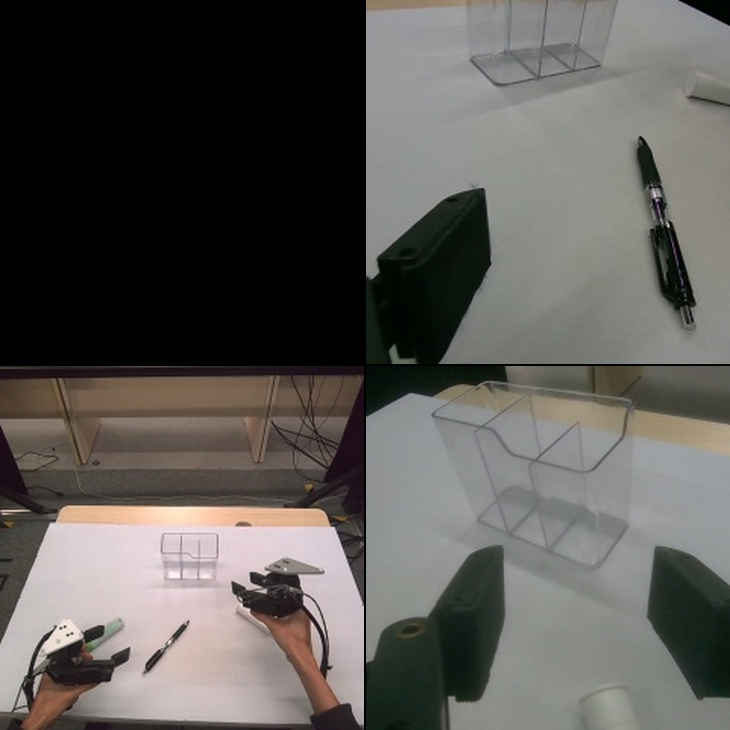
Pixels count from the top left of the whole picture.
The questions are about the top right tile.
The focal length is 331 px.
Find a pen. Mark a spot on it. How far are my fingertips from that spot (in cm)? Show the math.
Where the fingertips would meet: pixel (616, 204), depth ~ 11.4 cm
Pen: pixel (663, 228), depth ~ 19.9 cm
Ahead = object depth - fingertip depth = 19.9 - 11.4 = 8.5 cm
Right of the fingertips ~ 3.6 cm
Down from the fingertips ~ 2.0 cm
Distance = sqrt(ahead**2 + right**2 + down**2) = sqrt(8.5**2 + 3.6**2 + 2.0**2) = 9.4 cm
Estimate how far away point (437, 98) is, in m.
0.261
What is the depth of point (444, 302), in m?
0.071
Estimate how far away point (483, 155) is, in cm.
22.6
